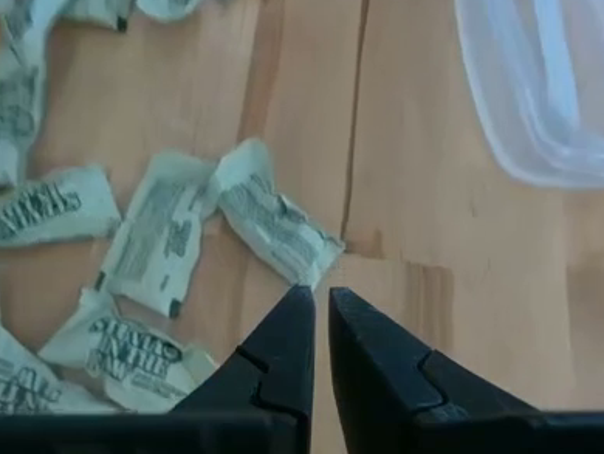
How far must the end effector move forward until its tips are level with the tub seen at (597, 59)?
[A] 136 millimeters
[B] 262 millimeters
[A] 136 millimeters
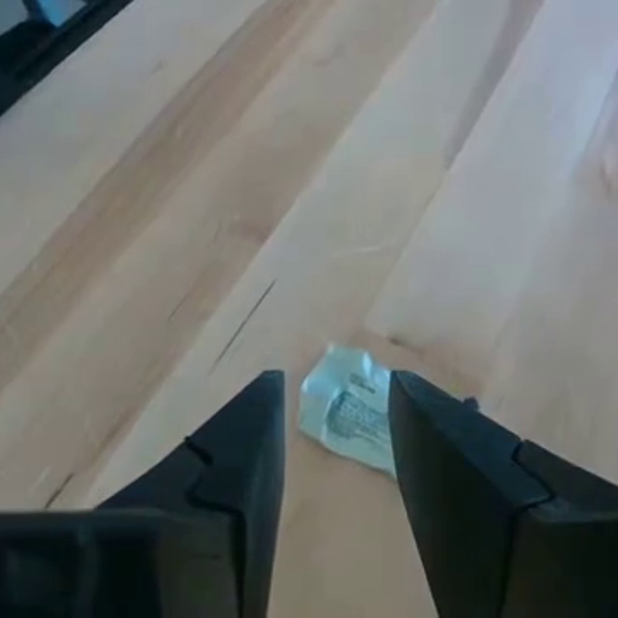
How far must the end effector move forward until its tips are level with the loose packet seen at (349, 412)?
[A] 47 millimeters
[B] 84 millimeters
[A] 47 millimeters
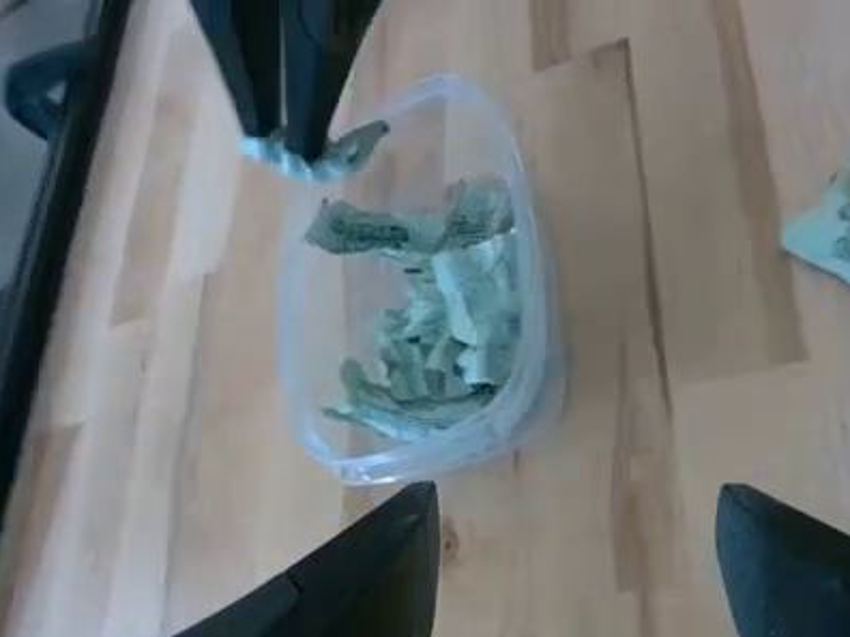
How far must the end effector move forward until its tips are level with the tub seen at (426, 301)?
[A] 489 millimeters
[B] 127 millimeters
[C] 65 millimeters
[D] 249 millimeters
[B] 127 millimeters
